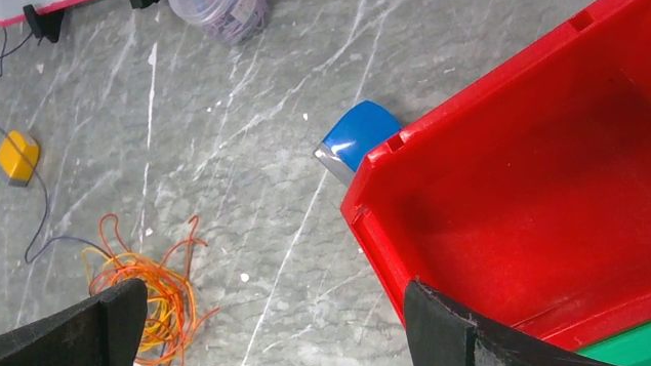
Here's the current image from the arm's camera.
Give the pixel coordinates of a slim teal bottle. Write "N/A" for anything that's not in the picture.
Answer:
N/A
